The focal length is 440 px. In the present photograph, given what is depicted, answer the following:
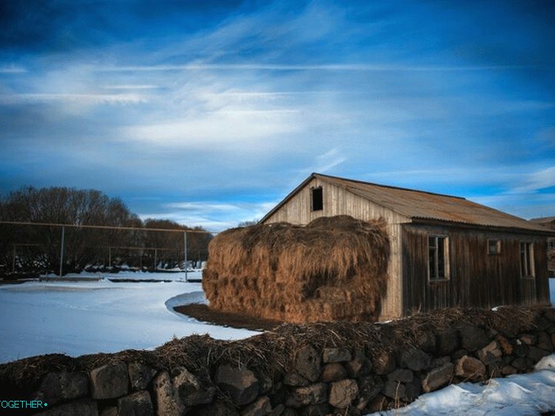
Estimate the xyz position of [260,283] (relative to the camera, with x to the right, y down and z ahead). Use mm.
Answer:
(-577, 2548, 14623)

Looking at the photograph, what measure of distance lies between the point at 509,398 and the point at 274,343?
11.6 ft

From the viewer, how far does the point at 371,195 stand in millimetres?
16401

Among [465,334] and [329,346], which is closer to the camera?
[329,346]

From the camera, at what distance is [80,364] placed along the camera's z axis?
12.8ft

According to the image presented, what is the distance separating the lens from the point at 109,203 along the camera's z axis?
4008 cm

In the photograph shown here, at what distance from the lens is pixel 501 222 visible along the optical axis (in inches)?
755

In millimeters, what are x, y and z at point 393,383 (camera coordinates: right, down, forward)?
(1507, 2281, 5693)

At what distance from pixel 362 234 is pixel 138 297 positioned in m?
9.24

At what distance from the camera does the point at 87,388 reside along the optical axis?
372cm

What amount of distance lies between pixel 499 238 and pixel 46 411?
18481mm

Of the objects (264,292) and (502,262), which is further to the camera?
(502,262)

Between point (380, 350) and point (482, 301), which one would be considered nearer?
point (380, 350)

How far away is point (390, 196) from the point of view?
18053 mm

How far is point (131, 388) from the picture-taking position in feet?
12.9

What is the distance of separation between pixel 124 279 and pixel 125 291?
9360mm

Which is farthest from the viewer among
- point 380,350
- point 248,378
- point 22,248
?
point 22,248

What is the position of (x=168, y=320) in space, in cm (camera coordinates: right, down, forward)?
(-325, 336, 1295)

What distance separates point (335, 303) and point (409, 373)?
7.04 m

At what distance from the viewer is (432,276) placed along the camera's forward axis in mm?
15840

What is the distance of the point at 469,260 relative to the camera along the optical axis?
16.6 m

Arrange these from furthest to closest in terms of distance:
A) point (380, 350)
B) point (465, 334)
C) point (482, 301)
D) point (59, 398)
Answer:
point (482, 301), point (465, 334), point (380, 350), point (59, 398)

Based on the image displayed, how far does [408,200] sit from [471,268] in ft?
11.6
